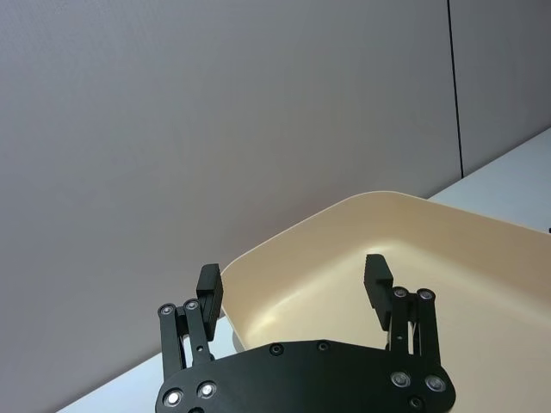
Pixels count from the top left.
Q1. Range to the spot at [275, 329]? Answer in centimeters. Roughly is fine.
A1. 37 cm

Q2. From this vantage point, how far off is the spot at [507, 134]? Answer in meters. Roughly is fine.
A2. 0.59 m

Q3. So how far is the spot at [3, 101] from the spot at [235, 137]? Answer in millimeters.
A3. 207 mm

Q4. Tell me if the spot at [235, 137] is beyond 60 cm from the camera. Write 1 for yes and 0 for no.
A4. 0

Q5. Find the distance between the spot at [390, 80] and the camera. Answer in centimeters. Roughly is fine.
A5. 45 cm

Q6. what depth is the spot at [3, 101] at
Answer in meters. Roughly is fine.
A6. 0.28 m

